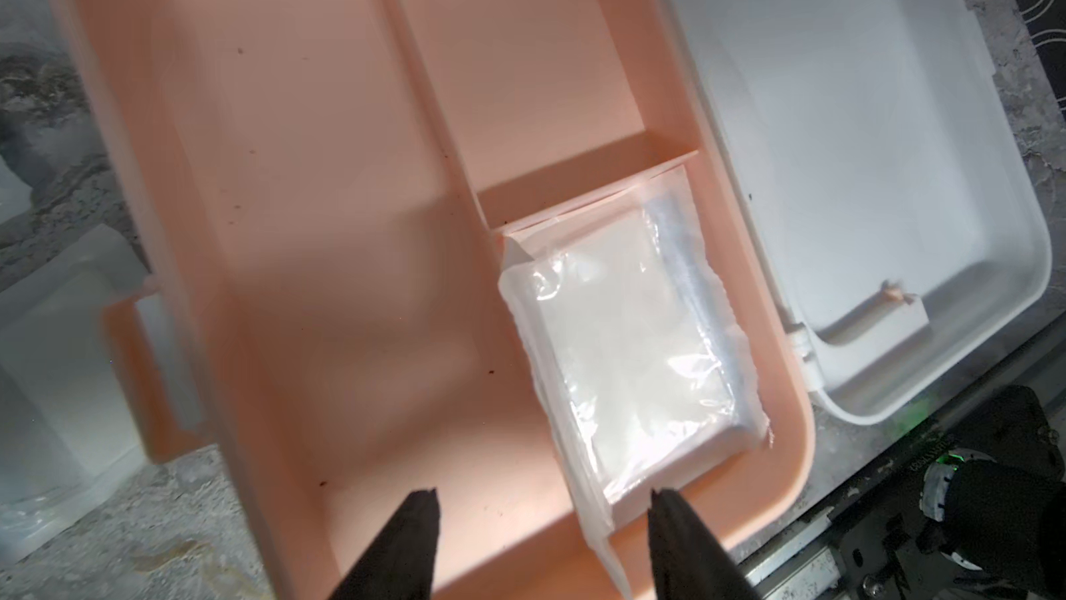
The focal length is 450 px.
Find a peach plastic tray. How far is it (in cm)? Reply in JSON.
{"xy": [377, 71], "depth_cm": 14.3}
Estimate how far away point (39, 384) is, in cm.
20.3
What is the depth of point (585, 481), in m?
0.139
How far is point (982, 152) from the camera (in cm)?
21.4
